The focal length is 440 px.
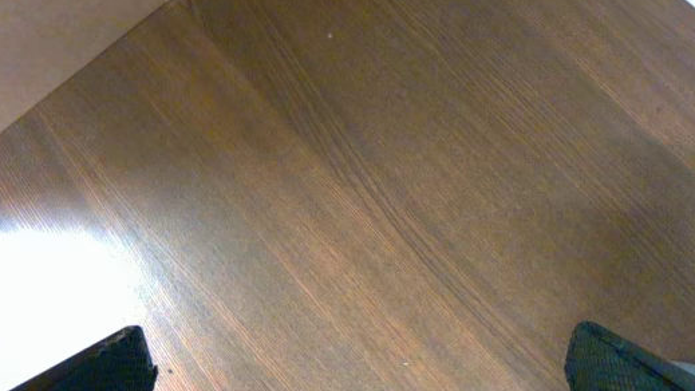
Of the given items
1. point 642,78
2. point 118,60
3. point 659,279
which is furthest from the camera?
point 118,60

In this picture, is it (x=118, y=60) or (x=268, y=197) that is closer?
(x=268, y=197)

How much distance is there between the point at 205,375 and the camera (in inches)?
17.10

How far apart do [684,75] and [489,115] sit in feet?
0.718

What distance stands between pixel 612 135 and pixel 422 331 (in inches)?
11.28

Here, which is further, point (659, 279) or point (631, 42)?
point (631, 42)

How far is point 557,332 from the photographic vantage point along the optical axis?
0.415 m

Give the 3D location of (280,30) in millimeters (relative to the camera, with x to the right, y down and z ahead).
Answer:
(-76, -190, 501)

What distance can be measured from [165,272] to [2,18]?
0.283m

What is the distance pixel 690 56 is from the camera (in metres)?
0.456

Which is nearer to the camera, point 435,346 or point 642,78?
point 435,346

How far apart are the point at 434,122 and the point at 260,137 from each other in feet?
0.621

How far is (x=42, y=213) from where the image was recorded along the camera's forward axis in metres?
0.481

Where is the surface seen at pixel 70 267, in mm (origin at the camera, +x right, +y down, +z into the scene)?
(-292, 76, 467)

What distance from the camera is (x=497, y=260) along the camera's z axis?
1.418ft

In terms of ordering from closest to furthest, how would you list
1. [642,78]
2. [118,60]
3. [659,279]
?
[659,279], [642,78], [118,60]

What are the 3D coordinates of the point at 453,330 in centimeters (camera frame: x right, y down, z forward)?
(10.4, 13.2, 42.3)

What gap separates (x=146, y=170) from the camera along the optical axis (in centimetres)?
48.1

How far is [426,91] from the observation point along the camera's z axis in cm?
47.2

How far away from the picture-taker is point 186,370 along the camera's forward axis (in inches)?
17.19

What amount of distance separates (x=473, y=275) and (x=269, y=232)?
21.2 cm

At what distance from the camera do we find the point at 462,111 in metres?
0.465

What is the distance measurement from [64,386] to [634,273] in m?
0.483
